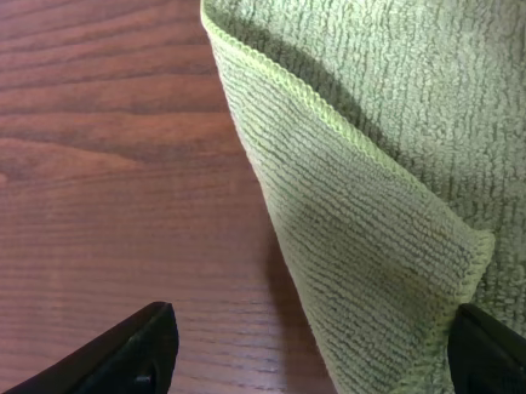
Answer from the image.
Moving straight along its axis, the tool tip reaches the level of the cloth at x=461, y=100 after 48 mm.
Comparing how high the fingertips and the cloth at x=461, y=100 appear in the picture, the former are lower.
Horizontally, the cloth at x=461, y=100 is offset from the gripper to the right.
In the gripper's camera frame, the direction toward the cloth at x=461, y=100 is up.
